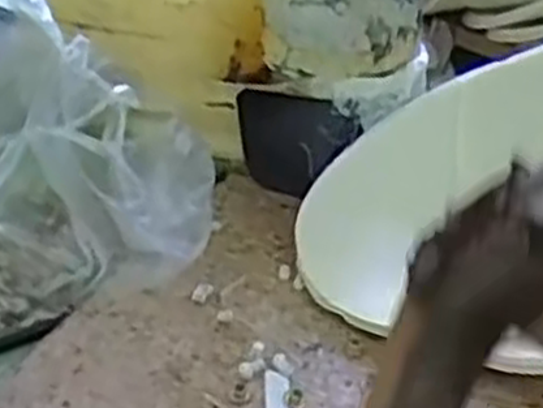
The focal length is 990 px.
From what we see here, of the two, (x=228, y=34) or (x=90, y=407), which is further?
(x=228, y=34)

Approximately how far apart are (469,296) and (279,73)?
365 millimetres

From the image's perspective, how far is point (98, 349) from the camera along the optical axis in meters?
0.446

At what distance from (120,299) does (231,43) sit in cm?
16.4

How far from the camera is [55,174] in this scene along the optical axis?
484mm

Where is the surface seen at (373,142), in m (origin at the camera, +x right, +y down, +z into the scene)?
(0.051, -0.031, 0.496)

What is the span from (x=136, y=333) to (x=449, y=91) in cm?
19.6

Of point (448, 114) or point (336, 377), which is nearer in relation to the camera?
point (336, 377)

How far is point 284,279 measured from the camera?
48.7 cm

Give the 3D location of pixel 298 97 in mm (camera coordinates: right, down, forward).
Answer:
(15, -58, 535)

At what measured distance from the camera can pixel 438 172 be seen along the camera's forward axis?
1.650 ft

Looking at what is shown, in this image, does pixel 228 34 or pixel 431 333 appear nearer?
pixel 431 333

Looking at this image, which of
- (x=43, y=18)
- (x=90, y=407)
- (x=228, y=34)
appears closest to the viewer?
(x=90, y=407)

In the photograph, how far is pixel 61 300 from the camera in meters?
0.485

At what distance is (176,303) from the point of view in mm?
475

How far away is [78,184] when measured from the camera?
18.87 inches

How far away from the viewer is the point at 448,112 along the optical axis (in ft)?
1.640

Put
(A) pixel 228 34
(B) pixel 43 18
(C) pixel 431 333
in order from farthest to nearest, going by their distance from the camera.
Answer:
(A) pixel 228 34, (B) pixel 43 18, (C) pixel 431 333

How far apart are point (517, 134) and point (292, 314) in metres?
0.150

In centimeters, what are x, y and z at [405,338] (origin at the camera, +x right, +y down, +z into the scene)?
(2.6, 2.6, 19.3)

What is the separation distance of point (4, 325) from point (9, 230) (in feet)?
0.150

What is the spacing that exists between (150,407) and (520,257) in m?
0.266

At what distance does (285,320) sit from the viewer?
0.466 meters
